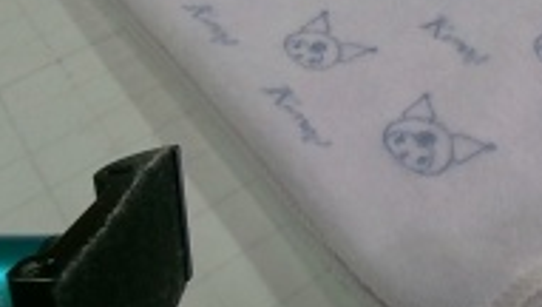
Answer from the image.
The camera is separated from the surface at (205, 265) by 0.17 metres.
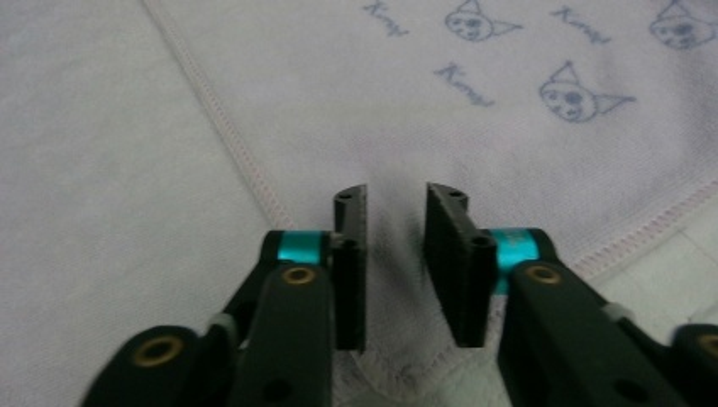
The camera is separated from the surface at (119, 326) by 0.13 metres.
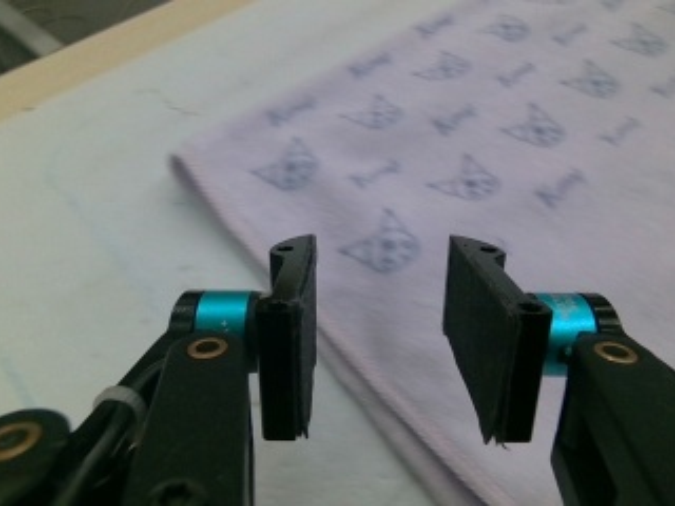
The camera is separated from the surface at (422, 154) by 0.22 metres.
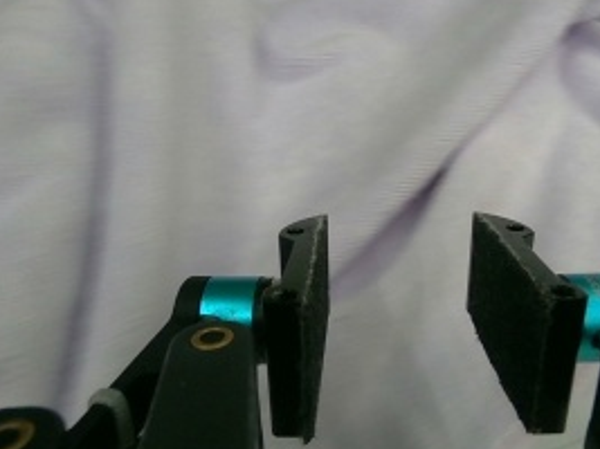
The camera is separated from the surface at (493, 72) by 0.20 metres.
